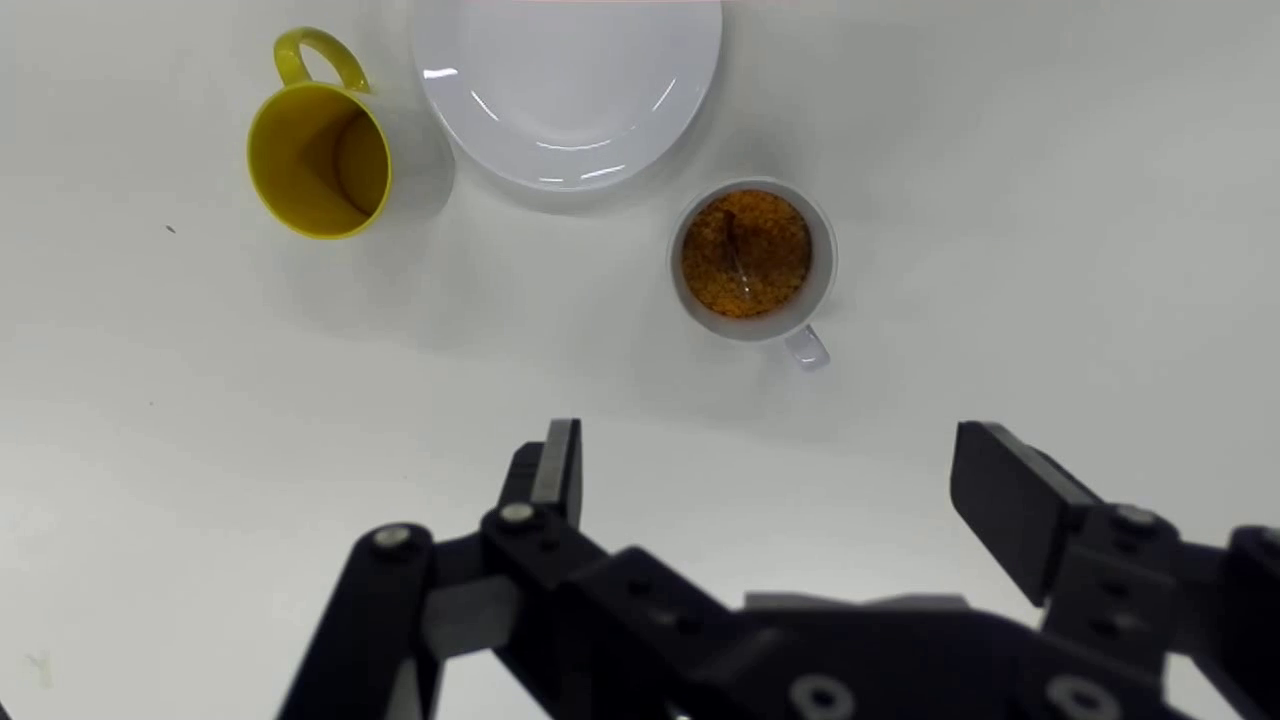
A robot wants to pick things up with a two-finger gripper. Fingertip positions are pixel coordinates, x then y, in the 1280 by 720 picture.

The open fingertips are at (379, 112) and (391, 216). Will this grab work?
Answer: No

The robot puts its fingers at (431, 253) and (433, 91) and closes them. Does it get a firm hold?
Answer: No

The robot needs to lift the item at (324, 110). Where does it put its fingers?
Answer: [[393, 95], [397, 235]]

